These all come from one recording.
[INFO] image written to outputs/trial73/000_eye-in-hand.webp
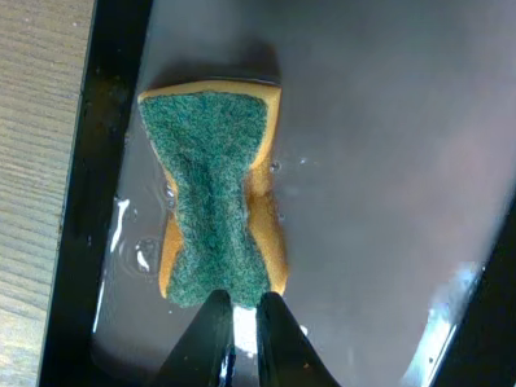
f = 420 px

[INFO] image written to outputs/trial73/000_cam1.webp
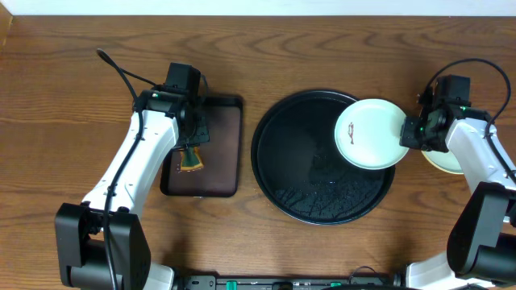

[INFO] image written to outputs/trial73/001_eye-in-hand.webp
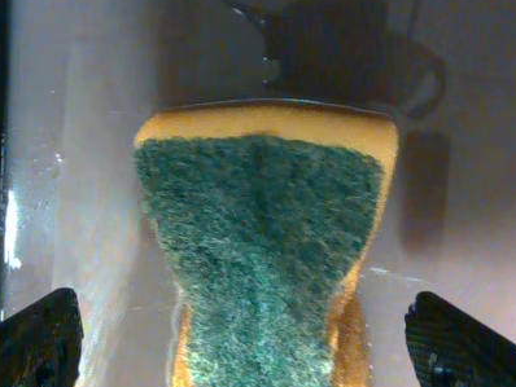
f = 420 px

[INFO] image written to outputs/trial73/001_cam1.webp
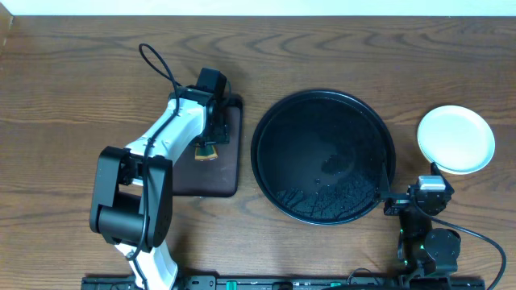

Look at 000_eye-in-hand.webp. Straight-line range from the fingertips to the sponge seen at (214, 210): 6.8 centimetres.
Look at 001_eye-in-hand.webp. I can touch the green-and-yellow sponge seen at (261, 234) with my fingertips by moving 0.4 centimetres right, 2.2 centimetres up and 0.1 centimetres back.
